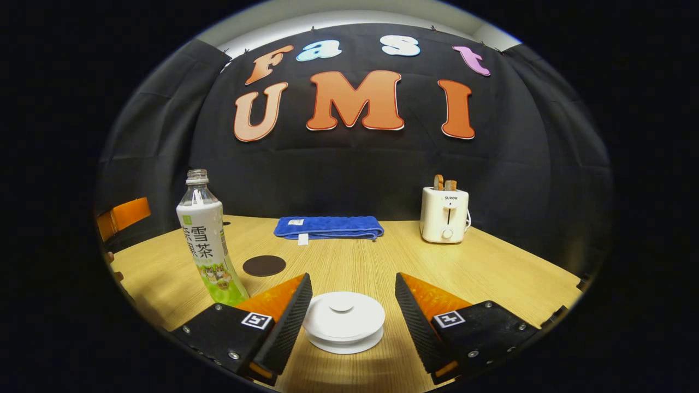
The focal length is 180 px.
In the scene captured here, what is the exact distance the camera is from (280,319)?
2.85 inches

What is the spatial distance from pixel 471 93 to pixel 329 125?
2.372 ft

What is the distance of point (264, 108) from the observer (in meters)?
0.66

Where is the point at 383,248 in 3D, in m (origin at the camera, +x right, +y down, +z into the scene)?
(0.093, 0.150, 0.470)

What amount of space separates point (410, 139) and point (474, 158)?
1.053 ft

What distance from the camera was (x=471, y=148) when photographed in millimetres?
619

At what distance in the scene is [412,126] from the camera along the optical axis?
637 mm

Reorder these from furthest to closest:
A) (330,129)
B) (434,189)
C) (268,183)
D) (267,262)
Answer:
(268,183) → (330,129) → (434,189) → (267,262)

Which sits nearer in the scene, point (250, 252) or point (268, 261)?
point (268, 261)

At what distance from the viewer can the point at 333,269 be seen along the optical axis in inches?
13.86

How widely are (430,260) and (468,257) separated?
0.360ft

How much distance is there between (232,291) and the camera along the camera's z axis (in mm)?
161

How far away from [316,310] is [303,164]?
678 millimetres

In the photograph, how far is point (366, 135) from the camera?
2.197 ft

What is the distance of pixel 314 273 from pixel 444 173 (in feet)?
2.17

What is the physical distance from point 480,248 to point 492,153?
1.805 feet

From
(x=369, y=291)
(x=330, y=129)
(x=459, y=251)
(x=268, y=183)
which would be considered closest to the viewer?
(x=369, y=291)

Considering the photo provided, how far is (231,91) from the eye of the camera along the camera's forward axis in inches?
25.04

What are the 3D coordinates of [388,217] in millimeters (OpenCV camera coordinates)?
(166, 80, 747)

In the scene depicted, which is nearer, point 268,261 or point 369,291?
point 369,291

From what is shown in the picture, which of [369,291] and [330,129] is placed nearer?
[369,291]

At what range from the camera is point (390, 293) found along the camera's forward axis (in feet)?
0.84

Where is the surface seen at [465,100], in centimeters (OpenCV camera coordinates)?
(53.6, -53.5, 55.3)
